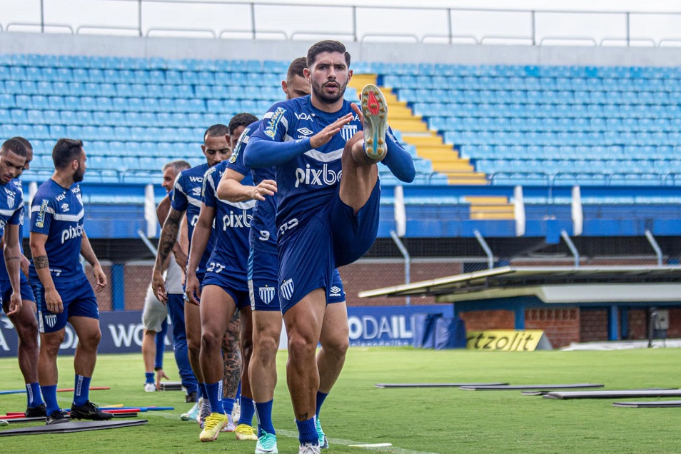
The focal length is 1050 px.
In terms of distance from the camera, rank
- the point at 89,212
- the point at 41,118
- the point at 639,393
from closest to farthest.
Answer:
the point at 639,393 → the point at 89,212 → the point at 41,118

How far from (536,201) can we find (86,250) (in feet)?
73.8

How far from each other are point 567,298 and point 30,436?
61.4 ft

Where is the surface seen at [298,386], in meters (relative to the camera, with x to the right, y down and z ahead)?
(-0.20, 0.76, 5.02)

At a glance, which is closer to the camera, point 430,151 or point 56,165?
point 56,165

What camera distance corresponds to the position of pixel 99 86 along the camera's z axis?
3217cm

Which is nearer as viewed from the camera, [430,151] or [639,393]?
[639,393]

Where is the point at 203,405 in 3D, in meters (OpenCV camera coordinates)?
(-0.99, 1.28, 7.55)

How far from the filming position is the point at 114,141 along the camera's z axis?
30.2 meters

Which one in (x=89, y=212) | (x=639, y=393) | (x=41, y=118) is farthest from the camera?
(x=41, y=118)

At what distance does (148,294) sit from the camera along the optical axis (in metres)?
12.9

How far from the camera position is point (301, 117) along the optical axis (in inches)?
213

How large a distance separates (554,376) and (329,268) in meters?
8.58

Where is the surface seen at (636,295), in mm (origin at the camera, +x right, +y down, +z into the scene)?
(7005, 1616, 25089)

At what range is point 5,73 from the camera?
3166cm

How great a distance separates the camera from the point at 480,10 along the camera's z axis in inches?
1469

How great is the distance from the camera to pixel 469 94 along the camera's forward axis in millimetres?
35990

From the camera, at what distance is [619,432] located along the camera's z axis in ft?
20.5

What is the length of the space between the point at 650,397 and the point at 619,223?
20059mm

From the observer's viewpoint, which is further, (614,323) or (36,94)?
(36,94)

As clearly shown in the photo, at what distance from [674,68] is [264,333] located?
35935 mm

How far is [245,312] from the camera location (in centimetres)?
711

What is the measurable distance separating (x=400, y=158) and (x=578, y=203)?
2346 centimetres
